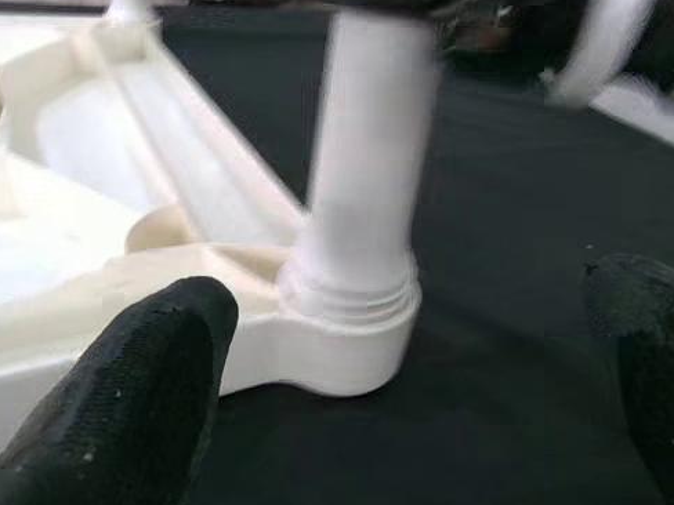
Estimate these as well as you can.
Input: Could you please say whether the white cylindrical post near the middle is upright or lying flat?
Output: Roughly upright
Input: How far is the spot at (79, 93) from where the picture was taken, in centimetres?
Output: Roughly 41.7 centimetres from the viewpoint.
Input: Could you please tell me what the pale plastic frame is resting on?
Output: The pale plastic frame is resting on a dark surface.
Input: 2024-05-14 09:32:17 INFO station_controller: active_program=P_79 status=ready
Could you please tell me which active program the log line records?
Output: The log line records the active program as P_79.
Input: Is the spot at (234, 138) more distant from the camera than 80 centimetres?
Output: no
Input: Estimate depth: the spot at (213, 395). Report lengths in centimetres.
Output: 9.1 centimetres, roughly.
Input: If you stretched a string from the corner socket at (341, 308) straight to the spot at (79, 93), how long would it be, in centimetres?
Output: It's about 31.2 centimetres.
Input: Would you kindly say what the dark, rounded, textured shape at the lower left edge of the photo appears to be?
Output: It appears to be one of the gripper's fingers.
